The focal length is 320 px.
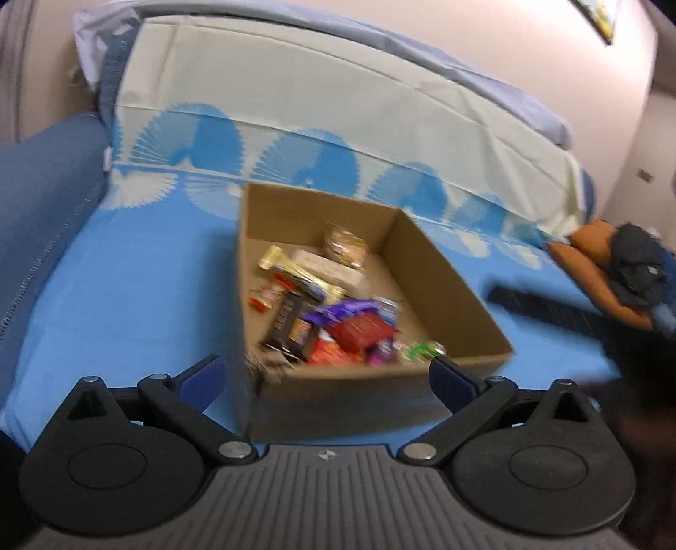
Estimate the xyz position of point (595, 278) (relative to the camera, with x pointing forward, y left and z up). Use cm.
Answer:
(89.0, -102.3, 1.6)

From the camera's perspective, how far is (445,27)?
0.715 metres

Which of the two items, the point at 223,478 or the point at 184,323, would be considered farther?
the point at 184,323

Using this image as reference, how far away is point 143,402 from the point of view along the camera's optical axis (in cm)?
7.9

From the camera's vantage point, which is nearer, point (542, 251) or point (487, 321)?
point (487, 321)

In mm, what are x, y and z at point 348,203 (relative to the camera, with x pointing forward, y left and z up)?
(525, -31, 133)

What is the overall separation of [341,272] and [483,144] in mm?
731

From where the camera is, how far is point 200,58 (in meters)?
0.536

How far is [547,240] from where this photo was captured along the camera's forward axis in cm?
111.5

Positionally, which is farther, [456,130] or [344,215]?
[456,130]

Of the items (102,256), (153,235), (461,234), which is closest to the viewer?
(102,256)

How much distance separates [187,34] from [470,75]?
0.817 meters

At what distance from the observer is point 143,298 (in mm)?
383

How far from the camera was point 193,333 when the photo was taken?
0.370 metres

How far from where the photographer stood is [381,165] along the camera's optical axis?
793 millimetres

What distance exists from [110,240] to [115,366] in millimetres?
274

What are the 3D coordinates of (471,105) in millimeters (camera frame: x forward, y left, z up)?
(776, -429, 537)

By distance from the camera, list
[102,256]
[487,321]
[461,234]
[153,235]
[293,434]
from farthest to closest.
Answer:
[461,234] → [153,235] → [102,256] → [487,321] → [293,434]

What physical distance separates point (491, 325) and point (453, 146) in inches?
26.76

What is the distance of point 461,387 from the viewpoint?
10.3 centimetres

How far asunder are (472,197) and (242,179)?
0.702m

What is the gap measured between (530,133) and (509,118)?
13.4 centimetres

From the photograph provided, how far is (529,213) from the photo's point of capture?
1.020 meters
